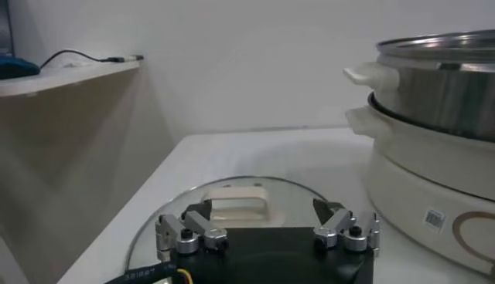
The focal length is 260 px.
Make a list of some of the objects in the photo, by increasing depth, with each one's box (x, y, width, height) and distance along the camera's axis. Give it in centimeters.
1. stainless steel steamer pot: [344, 30, 151, 112], 22.1 cm
2. white electric cooker: [343, 30, 152, 250], 24.1 cm
3. glass pot lid: [125, 177, 201, 92], 33.8 cm
4. glass pot lid: [377, 29, 118, 34], 38.4 cm
5. white wall shelf: [0, 62, 139, 35], 41.9 cm

